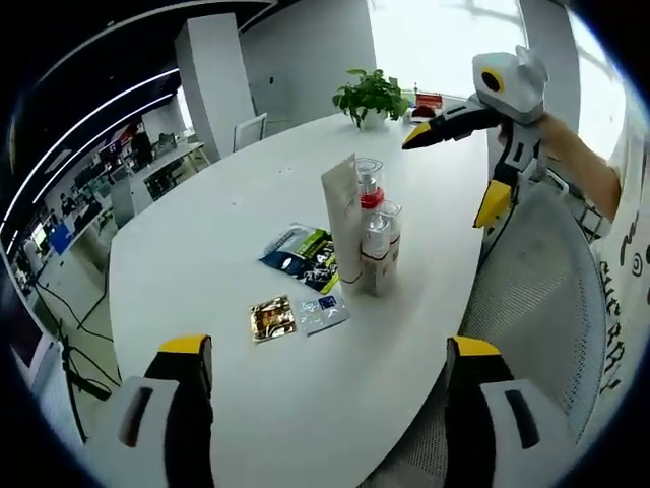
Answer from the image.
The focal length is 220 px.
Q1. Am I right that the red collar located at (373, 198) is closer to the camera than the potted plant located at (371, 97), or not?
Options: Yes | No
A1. Yes

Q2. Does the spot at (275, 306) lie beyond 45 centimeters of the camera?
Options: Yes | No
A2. No

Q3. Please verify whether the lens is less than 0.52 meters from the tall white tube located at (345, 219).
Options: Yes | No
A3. Yes

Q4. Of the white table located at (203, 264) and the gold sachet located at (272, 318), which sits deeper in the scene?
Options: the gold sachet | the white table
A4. the white table

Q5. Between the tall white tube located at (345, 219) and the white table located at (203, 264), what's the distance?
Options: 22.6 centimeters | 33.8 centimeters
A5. 33.8 centimeters

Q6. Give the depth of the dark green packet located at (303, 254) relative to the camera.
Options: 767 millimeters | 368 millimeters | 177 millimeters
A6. 368 millimeters

